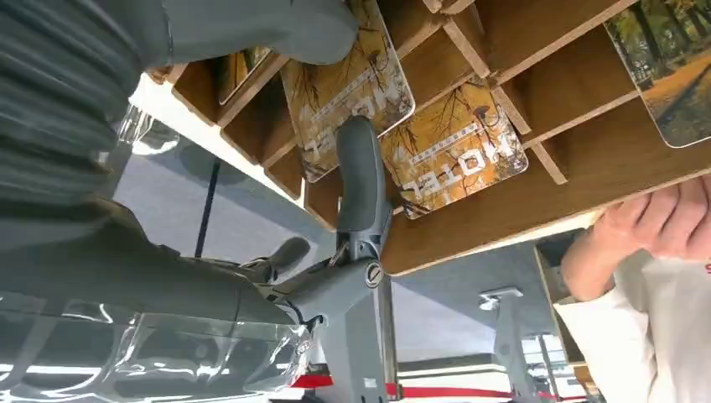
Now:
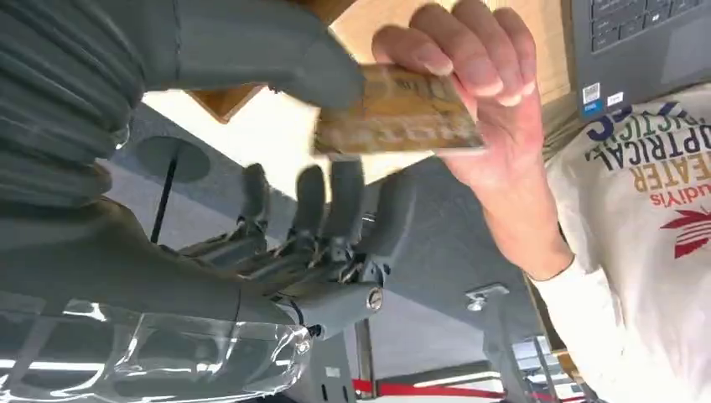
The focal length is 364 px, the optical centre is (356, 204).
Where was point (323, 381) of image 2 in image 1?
[362, 392]
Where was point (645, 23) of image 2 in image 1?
out of view
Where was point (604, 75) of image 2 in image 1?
out of view
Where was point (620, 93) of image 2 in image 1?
out of view
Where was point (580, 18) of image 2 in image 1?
out of view
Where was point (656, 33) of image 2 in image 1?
out of view
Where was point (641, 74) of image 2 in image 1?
out of view
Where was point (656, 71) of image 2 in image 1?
out of view
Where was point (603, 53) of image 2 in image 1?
out of view
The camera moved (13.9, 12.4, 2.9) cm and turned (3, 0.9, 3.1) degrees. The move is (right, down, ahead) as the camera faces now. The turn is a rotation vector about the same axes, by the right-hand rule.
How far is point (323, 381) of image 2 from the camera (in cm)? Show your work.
Same point in image 1: (362, 392)
Lens distortion: small
With the camera's turn undone = (362, 392) rotated by (-3, -0.9, -3.1) degrees = (367, 416)
Shift in x = 367 - 323 = 44 px
Pixels from centre = 367 - 356 = 11 px
Depth = (focal length · move right - pixels from centre · move ahead) / shift = (364 · 13.9 - 11 · 2.9) / 44 = (5059.6 - 31.9) / 44 = 5027.7 / 44 = 114.3 cm
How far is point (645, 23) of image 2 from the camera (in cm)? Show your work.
Same point in image 1: out of view, so can't triangulate
Estimated depth ≈ 31.5 cm
